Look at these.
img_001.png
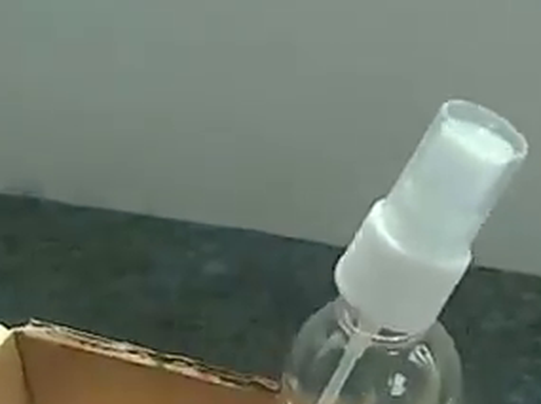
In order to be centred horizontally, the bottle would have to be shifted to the left.
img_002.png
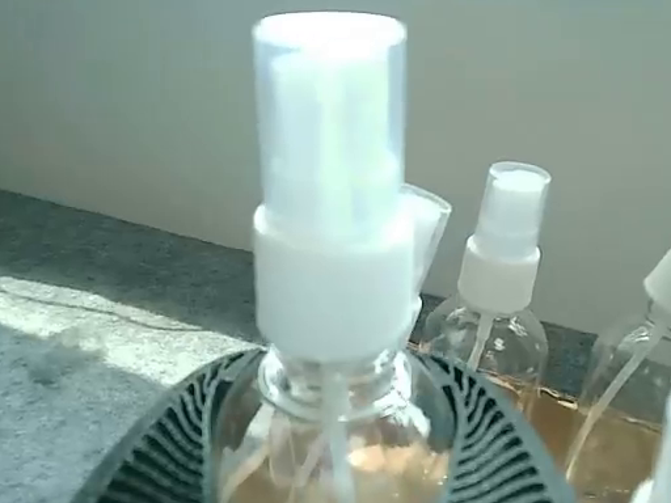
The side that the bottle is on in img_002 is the right.
